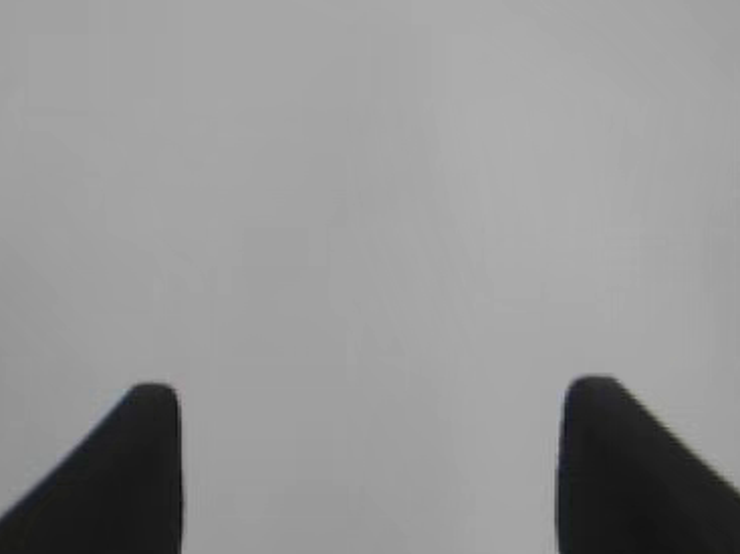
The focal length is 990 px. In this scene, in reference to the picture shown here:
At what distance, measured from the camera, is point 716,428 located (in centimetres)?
37.8

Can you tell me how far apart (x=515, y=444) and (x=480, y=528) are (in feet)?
0.115

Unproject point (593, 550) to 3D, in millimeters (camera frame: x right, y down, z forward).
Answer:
(23, 29, 110)

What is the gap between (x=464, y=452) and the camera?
384mm

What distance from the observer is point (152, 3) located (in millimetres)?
580

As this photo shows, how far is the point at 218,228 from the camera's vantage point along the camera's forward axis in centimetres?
46.6

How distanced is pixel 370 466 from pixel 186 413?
79mm

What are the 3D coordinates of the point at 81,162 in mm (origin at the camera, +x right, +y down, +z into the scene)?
(-149, -59, 505)

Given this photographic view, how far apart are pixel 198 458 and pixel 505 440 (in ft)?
0.389

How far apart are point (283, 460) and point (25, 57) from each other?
30.9 centimetres

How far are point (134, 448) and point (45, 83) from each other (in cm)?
49.0

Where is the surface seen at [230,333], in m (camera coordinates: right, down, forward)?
(-0.060, 0.024, 0.430)

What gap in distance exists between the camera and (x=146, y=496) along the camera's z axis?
0.105 m

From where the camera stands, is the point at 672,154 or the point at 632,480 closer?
the point at 632,480

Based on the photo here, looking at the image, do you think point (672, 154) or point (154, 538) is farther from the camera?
point (672, 154)

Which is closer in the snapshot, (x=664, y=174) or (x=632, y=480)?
(x=632, y=480)

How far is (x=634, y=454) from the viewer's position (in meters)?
0.100

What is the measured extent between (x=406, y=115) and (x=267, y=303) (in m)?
0.127

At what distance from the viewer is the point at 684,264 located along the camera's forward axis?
0.422 meters

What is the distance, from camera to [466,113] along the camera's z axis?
1.612 feet

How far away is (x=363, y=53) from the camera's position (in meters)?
0.528
